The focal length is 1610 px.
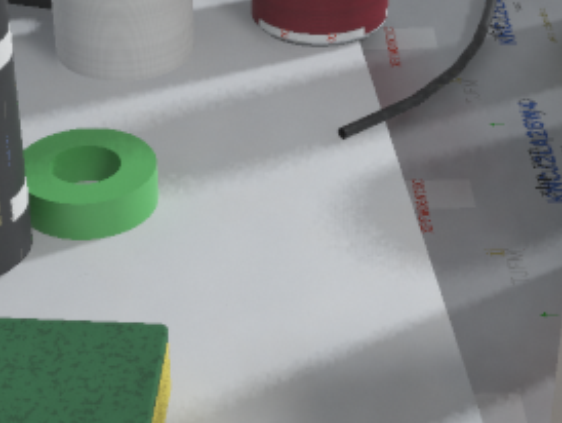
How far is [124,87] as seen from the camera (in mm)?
817

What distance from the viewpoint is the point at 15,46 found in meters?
0.854

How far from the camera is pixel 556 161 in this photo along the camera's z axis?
2.495ft

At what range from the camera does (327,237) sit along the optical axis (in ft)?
2.316

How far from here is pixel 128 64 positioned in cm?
81.7

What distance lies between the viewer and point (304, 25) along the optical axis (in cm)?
84.1
